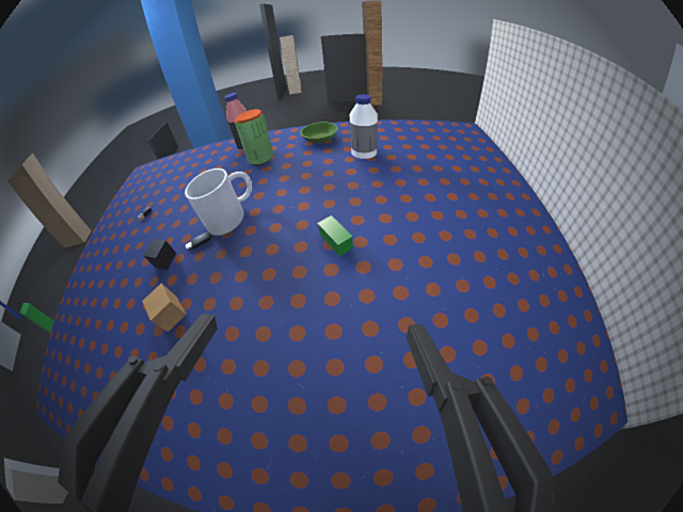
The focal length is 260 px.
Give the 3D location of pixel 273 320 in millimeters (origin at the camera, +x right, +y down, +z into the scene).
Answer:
(-92, 88, 331)

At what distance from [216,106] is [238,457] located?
190.9 cm

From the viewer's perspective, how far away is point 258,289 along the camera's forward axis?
361mm

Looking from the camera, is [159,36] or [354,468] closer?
[354,468]

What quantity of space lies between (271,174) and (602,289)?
70.3cm

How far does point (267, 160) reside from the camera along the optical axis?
0.555 meters

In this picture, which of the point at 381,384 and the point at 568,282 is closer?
the point at 381,384

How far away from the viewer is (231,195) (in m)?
0.403

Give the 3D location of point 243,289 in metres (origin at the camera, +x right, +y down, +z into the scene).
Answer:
(-0.147, 0.051, 0.362)

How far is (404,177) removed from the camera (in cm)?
49.0

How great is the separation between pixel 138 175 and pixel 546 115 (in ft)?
3.775

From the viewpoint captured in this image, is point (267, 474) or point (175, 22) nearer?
point (267, 474)

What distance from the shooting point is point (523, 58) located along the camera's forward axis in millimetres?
351

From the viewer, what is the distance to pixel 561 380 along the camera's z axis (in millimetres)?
234

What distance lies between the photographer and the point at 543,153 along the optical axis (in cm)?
39.8

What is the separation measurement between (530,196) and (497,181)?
0.086 meters

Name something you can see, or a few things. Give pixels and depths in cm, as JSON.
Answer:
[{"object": "bottle", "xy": [363, 128], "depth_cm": 47.7}, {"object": "can", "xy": [254, 137], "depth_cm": 49.4}, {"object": "plug", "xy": [199, 241], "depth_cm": 41.5}, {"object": "block", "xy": [335, 236], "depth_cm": 37.3}, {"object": "mug", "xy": [218, 203], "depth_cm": 38.3}, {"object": "bowl", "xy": [319, 132], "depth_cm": 61.6}]

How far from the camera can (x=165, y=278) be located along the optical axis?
1.256 feet
